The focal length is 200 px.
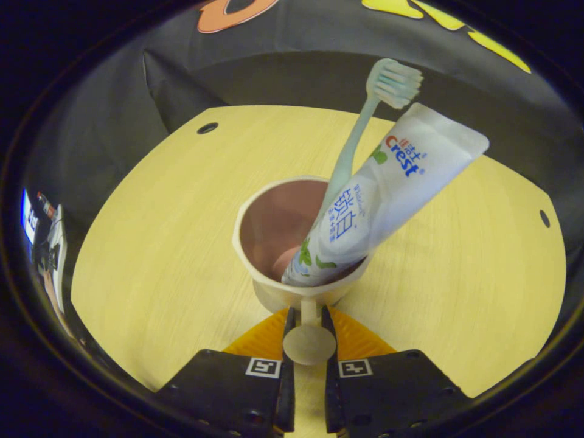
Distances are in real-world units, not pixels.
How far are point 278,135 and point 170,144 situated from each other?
31.2 cm

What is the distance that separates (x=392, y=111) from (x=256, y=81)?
33.5cm

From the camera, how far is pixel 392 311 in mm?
156

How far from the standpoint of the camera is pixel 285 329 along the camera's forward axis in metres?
0.092

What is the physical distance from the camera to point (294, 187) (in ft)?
0.405

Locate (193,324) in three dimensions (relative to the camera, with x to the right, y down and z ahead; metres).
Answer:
(-0.116, 0.133, 0.170)

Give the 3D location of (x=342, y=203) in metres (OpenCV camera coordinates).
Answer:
(0.020, -0.007, 0.076)

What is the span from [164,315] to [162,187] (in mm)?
252

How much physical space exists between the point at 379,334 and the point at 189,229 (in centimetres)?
26.9

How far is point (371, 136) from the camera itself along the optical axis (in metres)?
0.321

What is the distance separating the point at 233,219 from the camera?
0.241 m

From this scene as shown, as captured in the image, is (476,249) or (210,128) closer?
(476,249)

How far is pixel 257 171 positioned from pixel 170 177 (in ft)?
0.613

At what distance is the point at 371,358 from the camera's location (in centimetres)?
5.6

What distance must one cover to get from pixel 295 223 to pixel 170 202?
0.239 meters

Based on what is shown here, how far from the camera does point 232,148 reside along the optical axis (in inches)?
13.23

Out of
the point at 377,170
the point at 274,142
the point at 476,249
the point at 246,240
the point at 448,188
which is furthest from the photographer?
the point at 274,142

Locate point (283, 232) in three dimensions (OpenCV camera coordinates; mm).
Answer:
(-7, 12, 160)

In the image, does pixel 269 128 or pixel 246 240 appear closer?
pixel 246 240

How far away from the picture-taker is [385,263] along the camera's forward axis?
18.6 cm

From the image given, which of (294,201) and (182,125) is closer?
(294,201)

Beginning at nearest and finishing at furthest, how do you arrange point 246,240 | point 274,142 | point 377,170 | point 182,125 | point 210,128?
point 377,170 < point 246,240 < point 274,142 < point 210,128 < point 182,125

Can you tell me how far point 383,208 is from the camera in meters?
0.059
